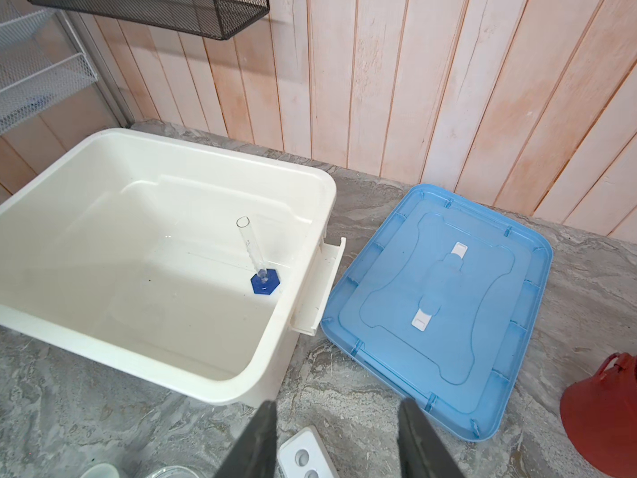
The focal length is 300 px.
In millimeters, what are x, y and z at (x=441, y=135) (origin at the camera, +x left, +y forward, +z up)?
(-205, 486, 161)

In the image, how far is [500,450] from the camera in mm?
313

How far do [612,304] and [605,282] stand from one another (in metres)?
0.03

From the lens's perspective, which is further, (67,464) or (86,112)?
(86,112)

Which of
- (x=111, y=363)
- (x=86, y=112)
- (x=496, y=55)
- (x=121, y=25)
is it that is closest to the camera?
(x=111, y=363)

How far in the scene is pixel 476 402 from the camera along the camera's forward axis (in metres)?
0.34

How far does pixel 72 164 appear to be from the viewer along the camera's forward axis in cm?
37.5

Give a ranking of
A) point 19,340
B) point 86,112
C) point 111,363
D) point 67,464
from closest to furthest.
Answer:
point 111,363, point 67,464, point 19,340, point 86,112

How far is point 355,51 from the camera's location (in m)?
0.46

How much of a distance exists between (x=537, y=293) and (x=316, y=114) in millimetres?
456

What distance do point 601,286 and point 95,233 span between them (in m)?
0.72

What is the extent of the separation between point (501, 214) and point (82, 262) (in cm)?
64.3

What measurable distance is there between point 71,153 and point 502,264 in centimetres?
59.9

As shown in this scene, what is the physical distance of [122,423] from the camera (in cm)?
35.7

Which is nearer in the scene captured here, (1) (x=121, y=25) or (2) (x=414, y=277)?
(2) (x=414, y=277)

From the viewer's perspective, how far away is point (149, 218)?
480 millimetres

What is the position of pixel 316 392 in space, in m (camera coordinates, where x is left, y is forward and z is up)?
(0.002, 0.362, -0.175)

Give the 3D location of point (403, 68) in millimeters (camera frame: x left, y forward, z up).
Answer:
(-128, 446, 239)

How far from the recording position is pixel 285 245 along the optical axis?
43.5 centimetres

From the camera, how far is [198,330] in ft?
1.37

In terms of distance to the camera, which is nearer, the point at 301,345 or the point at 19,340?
the point at 301,345

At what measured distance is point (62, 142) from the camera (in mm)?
676

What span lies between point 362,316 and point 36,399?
41.1 centimetres
